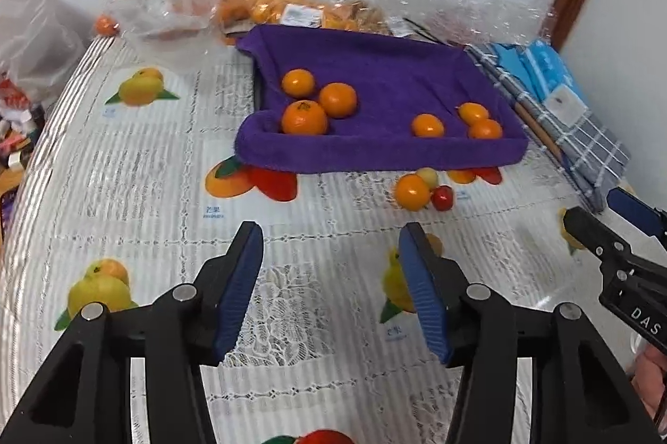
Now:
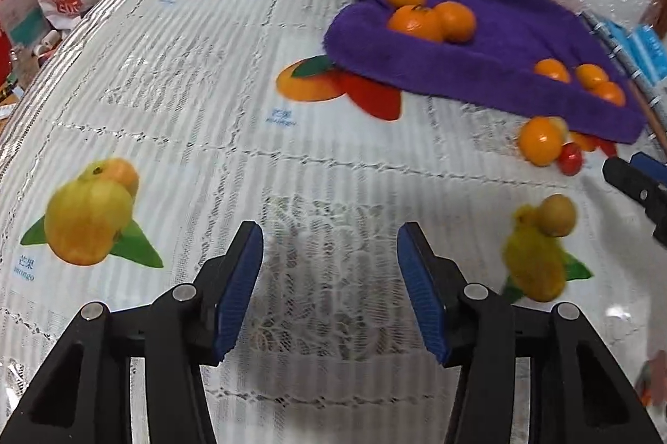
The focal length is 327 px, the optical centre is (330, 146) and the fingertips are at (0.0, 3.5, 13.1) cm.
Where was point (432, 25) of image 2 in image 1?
[315, 118]
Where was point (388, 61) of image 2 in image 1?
[283, 155]
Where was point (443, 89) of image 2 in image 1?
[329, 167]
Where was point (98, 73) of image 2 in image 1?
[71, 190]
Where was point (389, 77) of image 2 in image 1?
[286, 166]
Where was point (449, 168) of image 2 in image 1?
[336, 228]
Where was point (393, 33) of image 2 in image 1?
[283, 136]
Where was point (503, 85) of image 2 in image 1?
[379, 153]
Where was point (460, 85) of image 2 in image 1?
[343, 161]
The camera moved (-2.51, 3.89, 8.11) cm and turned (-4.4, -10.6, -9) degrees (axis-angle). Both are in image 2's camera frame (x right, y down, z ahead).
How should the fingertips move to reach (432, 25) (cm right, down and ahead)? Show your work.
In image 1: (315, 118)
Lens distortion: too large to triangulate
Depth ~ 21.1 cm
Right of the camera ~ 7.1 cm
Down from the camera ~ -8.5 cm
Offset = (right, down, depth) - fingertips = (7.1, -8.5, 21.1) - (0.0, 3.5, 13.1) = (7.1, -12.0, 8.0) cm
Is that point where the fingertips would close? no
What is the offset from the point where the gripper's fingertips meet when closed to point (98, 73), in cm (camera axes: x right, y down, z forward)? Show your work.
In image 1: (71, 190)
Lens distortion: too large to triangulate
Depth ~ 18.4 cm
Right of the camera ~ -16.5 cm
Down from the camera ~ -5.2 cm
Offset = (right, down, depth) - fingertips = (-16.5, -5.2, 18.4) - (0.0, 3.5, 13.1) = (-16.5, -8.7, 5.3) cm
Is that point where the fingertips would close? no
